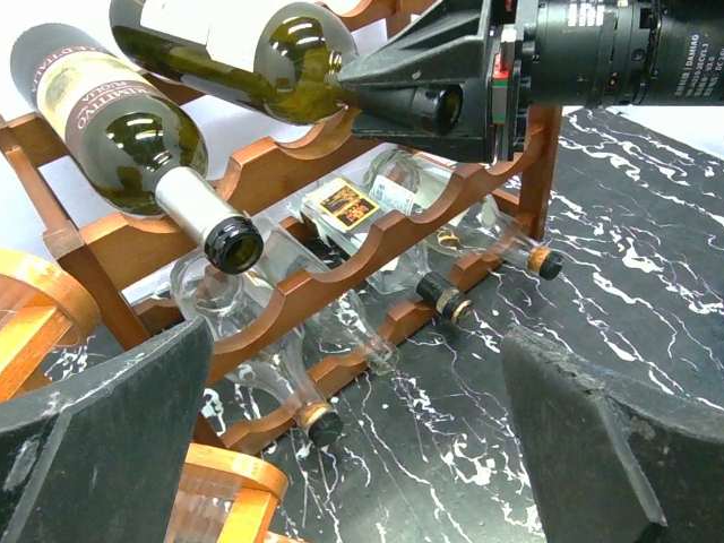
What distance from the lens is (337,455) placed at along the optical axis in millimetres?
422

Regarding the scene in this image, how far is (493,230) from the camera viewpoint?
56.2cm

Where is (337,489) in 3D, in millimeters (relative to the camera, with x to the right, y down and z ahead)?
(-20, 179, 400)

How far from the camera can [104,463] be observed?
0.295ft

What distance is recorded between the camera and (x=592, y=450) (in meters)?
0.091

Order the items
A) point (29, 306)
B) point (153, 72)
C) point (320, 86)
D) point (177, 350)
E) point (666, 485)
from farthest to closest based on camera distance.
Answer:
point (153, 72), point (320, 86), point (29, 306), point (177, 350), point (666, 485)

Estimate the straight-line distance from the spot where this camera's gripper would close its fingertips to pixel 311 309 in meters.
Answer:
0.234

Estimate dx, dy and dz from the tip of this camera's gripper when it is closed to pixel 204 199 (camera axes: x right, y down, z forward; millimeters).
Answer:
(-80, -57, 108)

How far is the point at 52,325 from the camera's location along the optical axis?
16.1 centimetres

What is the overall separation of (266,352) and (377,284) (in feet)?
0.524

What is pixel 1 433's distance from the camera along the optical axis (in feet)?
0.217

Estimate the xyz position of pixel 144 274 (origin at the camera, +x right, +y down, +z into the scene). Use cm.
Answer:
(-12.2, 0.2, 27.3)

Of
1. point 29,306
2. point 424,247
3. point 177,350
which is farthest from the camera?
point 424,247

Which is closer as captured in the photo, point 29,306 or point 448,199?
point 29,306

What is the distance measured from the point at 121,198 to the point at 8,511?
0.255 m

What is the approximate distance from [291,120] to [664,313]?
1.336 feet

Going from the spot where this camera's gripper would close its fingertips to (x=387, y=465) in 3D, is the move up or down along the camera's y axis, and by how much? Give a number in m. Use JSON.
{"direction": "down", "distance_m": 0.144}

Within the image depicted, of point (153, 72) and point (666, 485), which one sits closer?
point (666, 485)

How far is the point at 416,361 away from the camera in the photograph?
480mm

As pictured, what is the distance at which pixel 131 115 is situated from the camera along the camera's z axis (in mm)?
284

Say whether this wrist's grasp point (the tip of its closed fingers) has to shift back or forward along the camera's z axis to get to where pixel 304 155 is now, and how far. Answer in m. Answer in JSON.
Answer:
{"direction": "forward", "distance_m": 0.163}

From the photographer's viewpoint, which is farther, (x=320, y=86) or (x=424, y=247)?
(x=424, y=247)

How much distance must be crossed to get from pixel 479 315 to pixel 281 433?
23.2cm

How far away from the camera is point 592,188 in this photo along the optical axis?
638 millimetres

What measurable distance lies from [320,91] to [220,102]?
0.928 ft

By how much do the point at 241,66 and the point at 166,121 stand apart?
5.7 centimetres

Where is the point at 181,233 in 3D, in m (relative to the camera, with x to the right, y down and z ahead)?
(-0.102, -0.021, 0.277)
